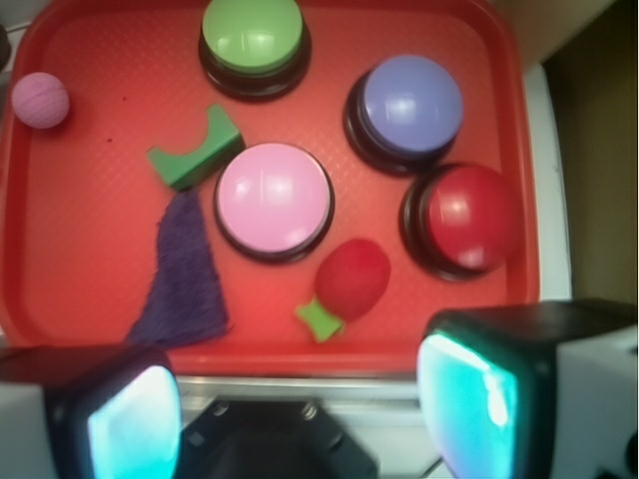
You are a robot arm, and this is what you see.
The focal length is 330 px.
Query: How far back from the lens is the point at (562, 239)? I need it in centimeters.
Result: 25.8 centimeters
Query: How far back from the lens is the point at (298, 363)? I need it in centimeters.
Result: 22.9 centimeters
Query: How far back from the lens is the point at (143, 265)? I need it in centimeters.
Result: 23.7 centimeters
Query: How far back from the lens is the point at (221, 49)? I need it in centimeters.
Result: 22.0 centimeters
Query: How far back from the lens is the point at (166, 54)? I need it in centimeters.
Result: 25.0 centimeters
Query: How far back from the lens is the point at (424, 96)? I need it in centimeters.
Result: 21.8 centimeters
